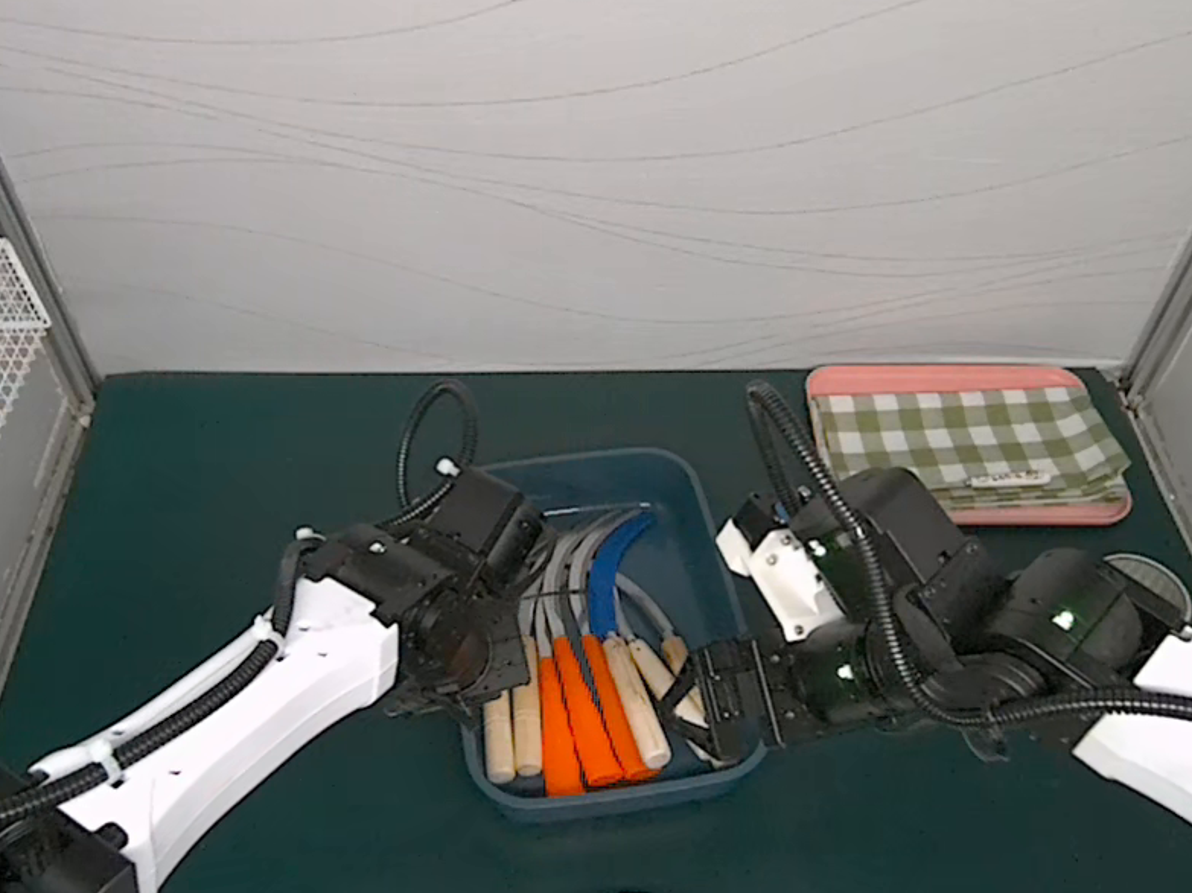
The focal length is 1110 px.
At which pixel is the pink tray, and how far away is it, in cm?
(827, 384), 124.8 cm
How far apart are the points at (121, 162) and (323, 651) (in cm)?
69.6
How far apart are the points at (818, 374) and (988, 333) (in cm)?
19.2
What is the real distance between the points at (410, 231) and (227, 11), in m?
0.265
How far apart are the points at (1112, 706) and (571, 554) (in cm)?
64.8
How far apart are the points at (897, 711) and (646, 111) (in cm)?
64.5
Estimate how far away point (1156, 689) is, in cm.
47.1
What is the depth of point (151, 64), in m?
0.977
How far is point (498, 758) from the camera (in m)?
0.923
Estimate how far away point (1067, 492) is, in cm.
113.0
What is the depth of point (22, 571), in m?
1.135
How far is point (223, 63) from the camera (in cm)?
99.1
